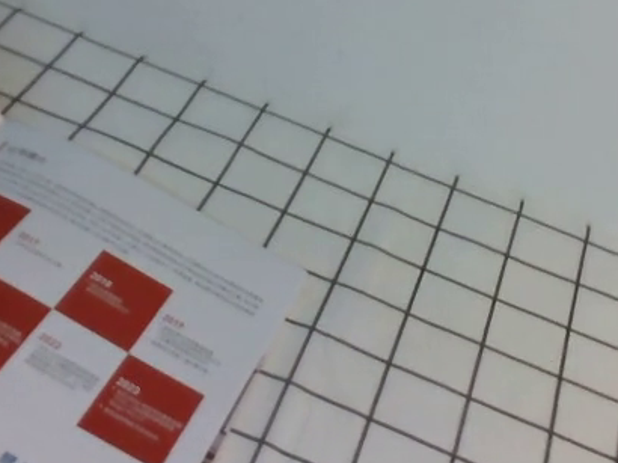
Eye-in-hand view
Which is closer to the camera if you compare the spot at pixel (600,317) and the book @ (73,308)?
the book @ (73,308)
Where along the depth axis is the spot at pixel (264,201), counting from the camera?
58.5 centimetres
What depth does the camera see the spot at pixel (228,127) at?
62.1 centimetres
For my depth test, please say which of the spot at pixel (323,423) and the spot at pixel (507,124) is the farther object.
the spot at pixel (507,124)
